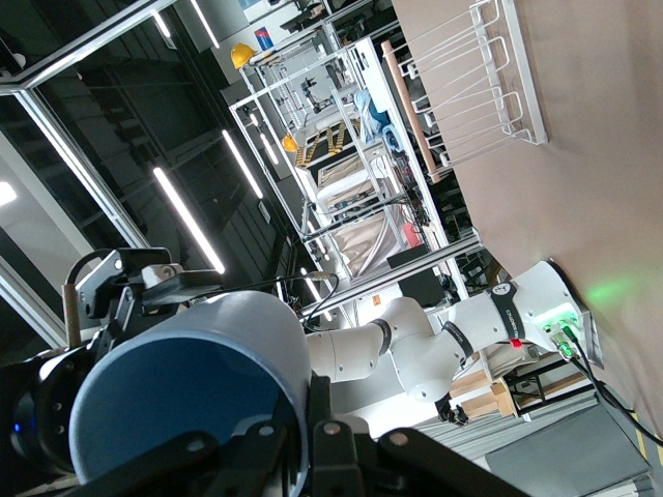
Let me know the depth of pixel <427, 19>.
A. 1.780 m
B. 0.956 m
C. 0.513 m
B
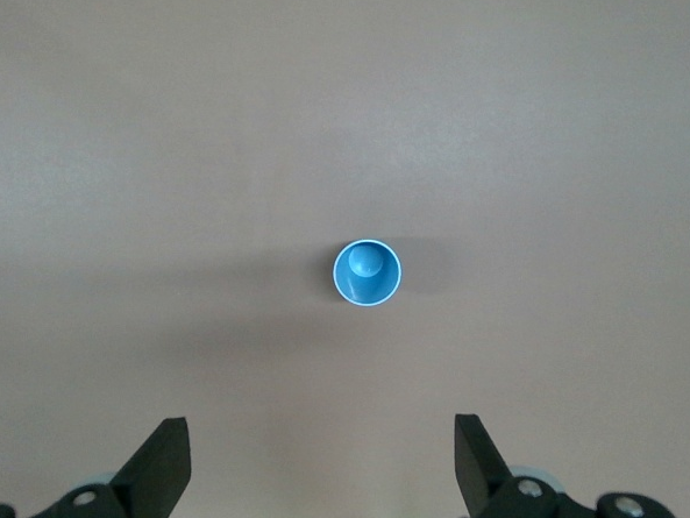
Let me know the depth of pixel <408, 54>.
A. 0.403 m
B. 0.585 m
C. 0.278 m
B
